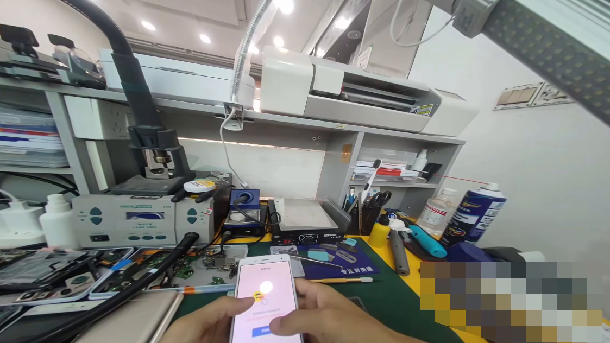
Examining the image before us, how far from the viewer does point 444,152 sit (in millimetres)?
527

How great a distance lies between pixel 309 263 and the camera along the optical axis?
1.009 feet

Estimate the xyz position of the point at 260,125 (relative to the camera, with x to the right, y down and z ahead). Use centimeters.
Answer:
(-13.1, -17.8, 52.3)

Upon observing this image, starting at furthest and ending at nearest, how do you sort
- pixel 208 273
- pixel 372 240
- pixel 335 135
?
pixel 335 135 > pixel 372 240 > pixel 208 273

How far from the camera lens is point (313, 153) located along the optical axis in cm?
55.9

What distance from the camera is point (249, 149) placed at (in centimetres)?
53.9

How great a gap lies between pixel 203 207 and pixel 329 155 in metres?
0.405

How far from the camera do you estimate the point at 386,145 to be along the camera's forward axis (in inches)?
21.50

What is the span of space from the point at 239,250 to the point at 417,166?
0.587 m

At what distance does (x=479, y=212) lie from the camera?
377mm

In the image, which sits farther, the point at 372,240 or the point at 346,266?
the point at 372,240

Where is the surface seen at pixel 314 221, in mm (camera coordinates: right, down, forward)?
(22, 151, 386)

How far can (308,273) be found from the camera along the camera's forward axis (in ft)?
0.942

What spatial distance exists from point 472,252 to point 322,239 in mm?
302

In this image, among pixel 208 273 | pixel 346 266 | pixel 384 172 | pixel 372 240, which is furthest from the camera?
pixel 384 172

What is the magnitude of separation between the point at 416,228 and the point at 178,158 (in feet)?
1.941

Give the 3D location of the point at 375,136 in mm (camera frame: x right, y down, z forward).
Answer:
(213, -139, 532)

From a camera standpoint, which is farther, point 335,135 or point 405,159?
point 335,135

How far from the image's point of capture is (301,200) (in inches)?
20.97

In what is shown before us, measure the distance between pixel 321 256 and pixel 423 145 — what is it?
1.802ft

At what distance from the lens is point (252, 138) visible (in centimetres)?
53.5

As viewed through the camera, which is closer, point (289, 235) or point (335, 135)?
point (289, 235)

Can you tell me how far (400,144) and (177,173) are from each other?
598 millimetres
